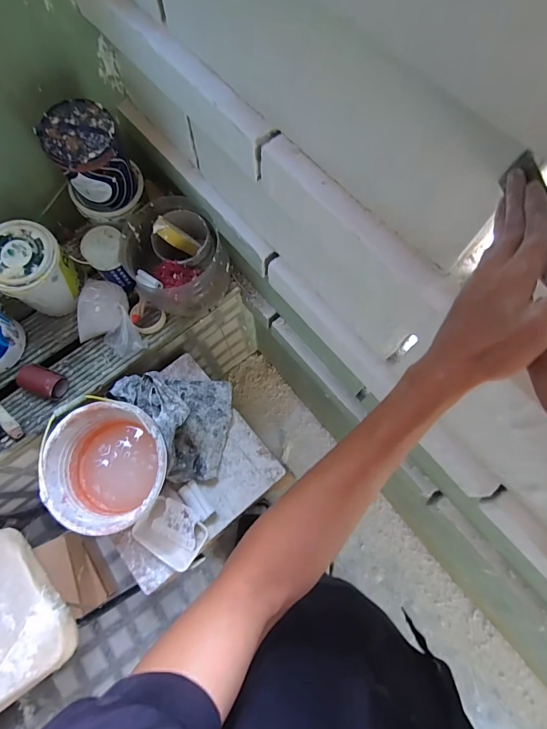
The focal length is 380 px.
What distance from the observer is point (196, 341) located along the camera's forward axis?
3.740ft

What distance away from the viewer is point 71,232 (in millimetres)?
1119

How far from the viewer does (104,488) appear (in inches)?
36.07

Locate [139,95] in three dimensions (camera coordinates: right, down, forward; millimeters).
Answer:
(-313, -631, 879)

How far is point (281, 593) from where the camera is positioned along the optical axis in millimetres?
307

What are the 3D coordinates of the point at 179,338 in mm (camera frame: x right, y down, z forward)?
(-267, -75, 1068)

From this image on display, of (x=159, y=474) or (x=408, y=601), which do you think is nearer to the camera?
(x=159, y=474)

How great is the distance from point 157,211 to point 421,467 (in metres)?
0.918

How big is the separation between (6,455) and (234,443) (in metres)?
0.571

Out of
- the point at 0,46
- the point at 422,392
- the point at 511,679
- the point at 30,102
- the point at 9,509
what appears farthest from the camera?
the point at 511,679

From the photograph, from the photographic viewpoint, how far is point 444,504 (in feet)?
2.919

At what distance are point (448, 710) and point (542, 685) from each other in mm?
1229

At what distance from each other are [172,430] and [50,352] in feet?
1.533

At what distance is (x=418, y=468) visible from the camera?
3.026ft

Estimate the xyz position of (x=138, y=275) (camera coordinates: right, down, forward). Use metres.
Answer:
(-0.337, -0.223, 0.939)

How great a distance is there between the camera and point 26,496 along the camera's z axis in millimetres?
1131

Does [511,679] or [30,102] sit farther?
[511,679]

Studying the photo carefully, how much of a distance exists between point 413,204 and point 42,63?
838mm

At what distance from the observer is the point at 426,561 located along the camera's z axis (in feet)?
4.342

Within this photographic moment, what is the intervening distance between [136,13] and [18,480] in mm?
1126

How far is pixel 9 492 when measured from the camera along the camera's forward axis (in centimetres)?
106.4

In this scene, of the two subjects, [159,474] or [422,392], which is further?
[159,474]

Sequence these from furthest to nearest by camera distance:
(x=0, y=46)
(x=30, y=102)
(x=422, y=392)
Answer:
(x=30, y=102) → (x=0, y=46) → (x=422, y=392)
